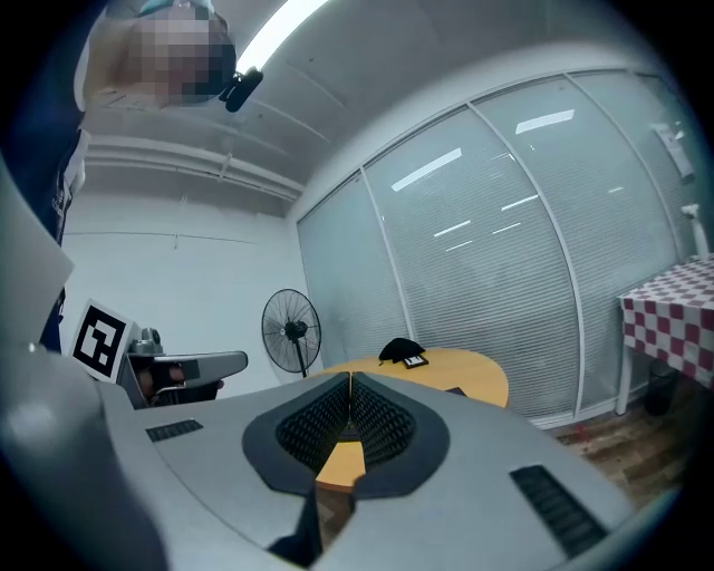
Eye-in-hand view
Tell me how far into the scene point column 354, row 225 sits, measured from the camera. It's 147.8 cm away.
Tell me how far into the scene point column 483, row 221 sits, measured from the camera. It's 86.6 cm away.
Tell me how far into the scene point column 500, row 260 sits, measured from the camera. It's 82.0 cm away.
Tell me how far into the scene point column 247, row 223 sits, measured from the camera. It's 172.1 cm away.
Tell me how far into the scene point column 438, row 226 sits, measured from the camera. It's 104.3 cm away.
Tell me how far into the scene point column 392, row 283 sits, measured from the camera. It's 126.5 cm away.
